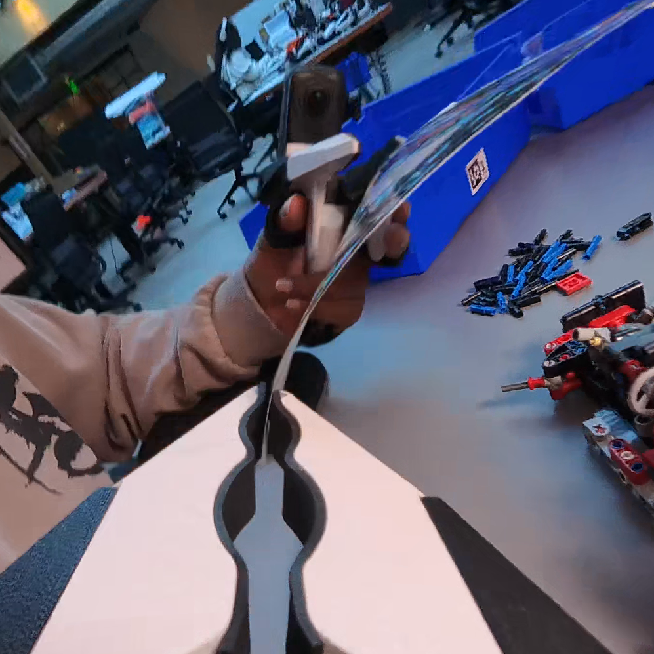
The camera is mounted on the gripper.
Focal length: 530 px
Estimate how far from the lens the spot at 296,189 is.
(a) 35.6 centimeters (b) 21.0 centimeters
a
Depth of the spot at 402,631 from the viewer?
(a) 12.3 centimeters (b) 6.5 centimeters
b
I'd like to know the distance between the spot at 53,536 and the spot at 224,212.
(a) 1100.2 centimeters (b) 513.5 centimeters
b
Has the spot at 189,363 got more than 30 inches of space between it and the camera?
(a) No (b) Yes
a
